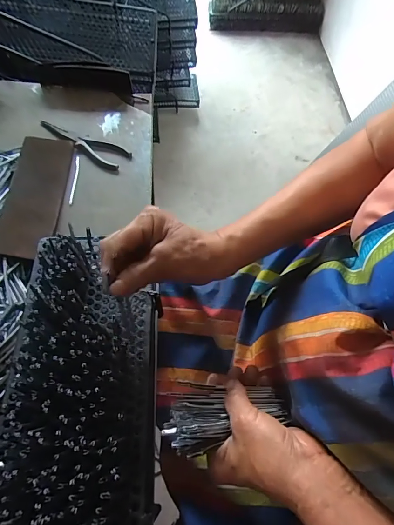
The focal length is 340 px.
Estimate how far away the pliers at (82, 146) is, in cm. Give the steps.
Opposite edges: (40, 124), (131, 155)
Actual size parallel to the image plane ≈ 17.9 cm
Size in the image = √((131 - 40)² + (155 - 124)²) = 96 px
Distance = focal length · actual size / size in the image = 340 · 17.9 / 96 = 63.4 cm
